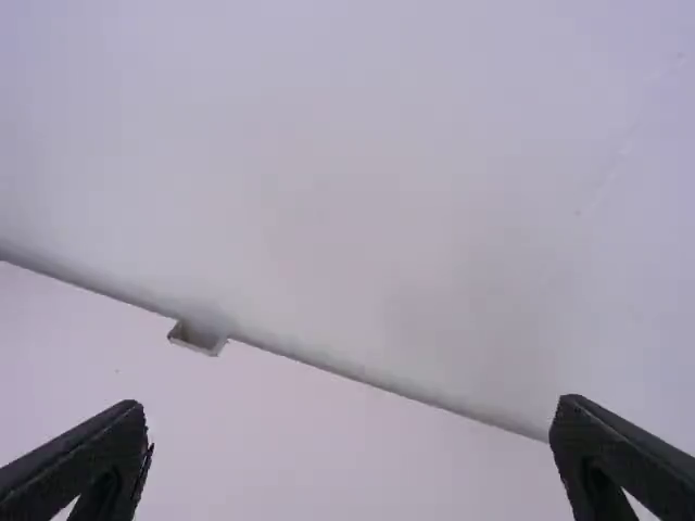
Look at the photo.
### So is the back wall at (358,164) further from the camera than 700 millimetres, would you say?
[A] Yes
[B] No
B

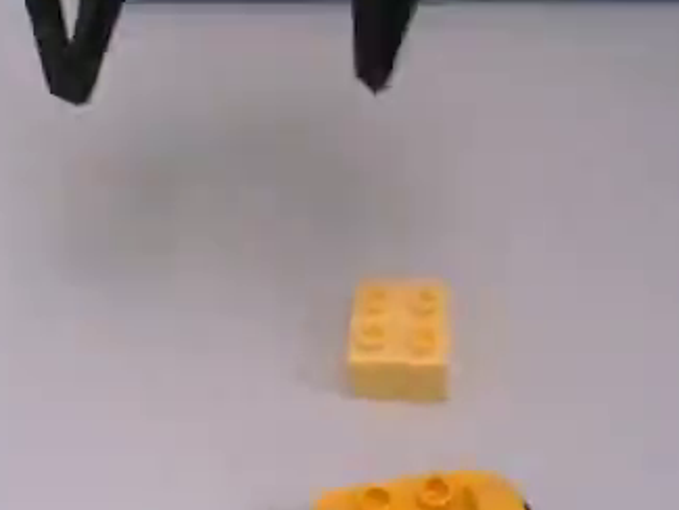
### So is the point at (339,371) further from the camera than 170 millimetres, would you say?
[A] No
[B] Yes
B

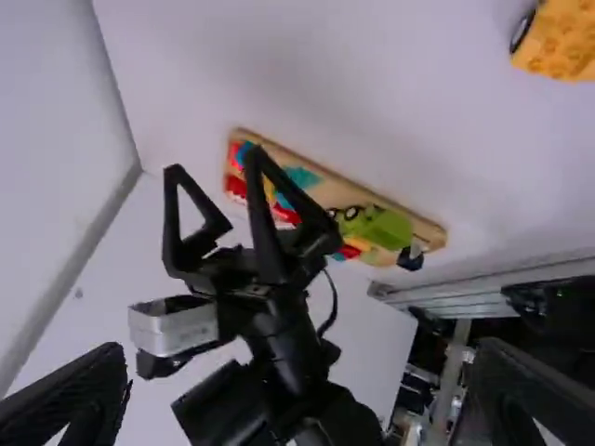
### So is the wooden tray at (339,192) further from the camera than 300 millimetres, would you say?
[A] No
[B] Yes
B

